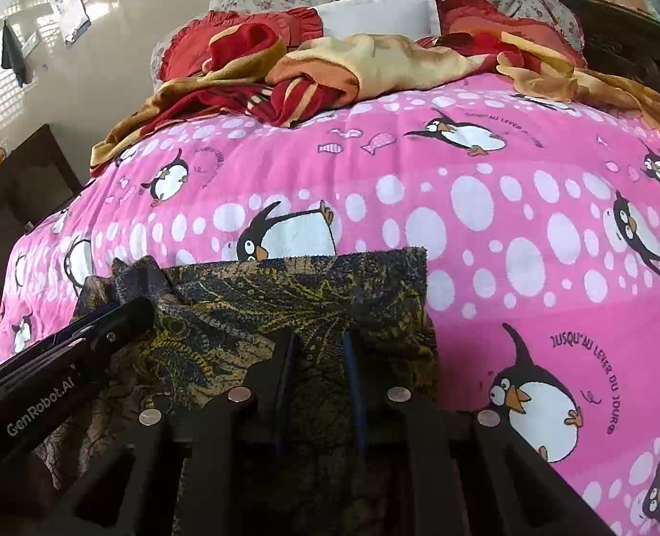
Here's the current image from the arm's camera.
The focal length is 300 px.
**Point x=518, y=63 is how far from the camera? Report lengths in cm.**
approx. 20.5 centimetres

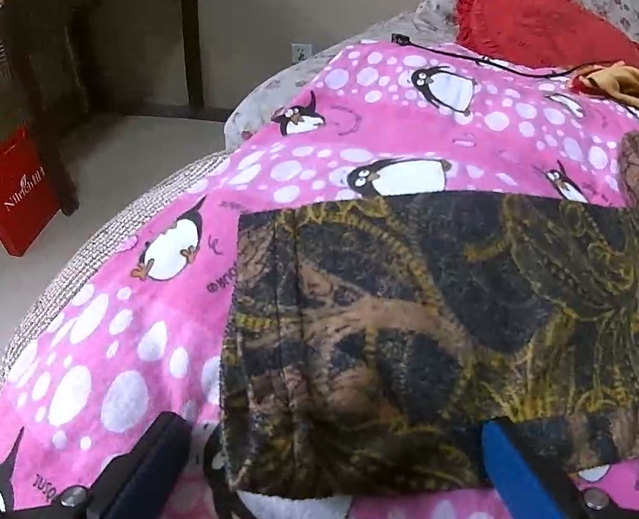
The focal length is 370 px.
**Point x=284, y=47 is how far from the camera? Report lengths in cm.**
approx. 122.4 centimetres

